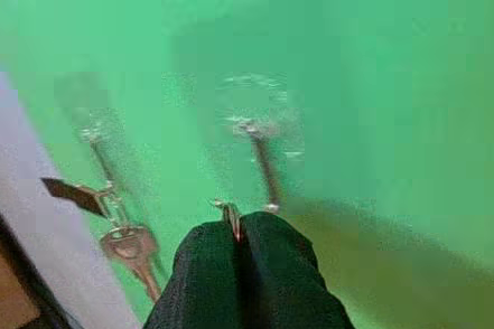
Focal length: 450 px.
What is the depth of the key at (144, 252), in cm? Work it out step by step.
Real size ≈ 1.8 cm
Opposite edges: (129, 268), (156, 241)
Size in the image = √((156 - 129)² + (268 - 241)²) = 38 px
Distance = focal length × real size / size in the image = 450 × 1.8 / 38 = 21.3 cm
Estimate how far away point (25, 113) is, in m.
0.26
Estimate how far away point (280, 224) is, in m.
0.10
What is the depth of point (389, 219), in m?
0.09
